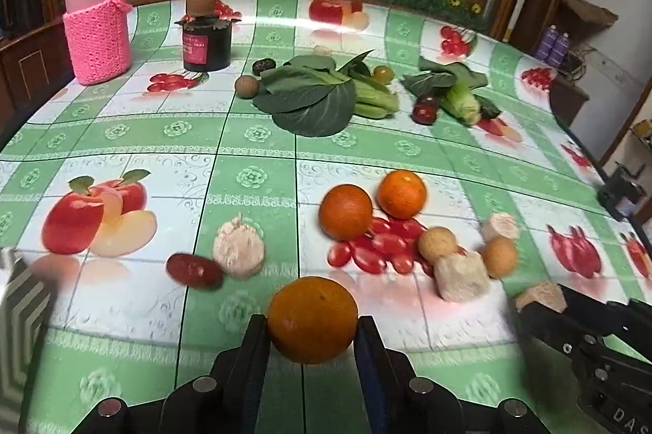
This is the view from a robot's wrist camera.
Q: In this image, is the red date seen at x=193, y=270 narrower than 3 centimetres? Reply YES or NO.
A: YES
Q: How much distance separates the camera from the dark jar seen at x=206, y=40?
A: About 27.8 centimetres
Q: Along the viewing direction, how far away is the pink-sleeved bottle seen at x=96, y=25?
A: About 22.3 centimetres
